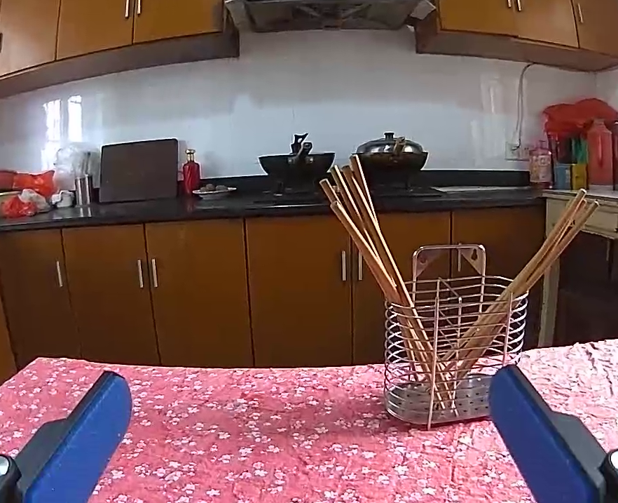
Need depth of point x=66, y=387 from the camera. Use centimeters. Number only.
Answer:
46
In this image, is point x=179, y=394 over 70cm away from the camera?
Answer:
no
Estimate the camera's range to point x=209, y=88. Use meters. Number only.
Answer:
2.00
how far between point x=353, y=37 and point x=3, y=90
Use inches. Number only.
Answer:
75
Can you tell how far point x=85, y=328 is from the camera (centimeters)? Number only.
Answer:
159
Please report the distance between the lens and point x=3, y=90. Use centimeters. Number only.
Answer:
181
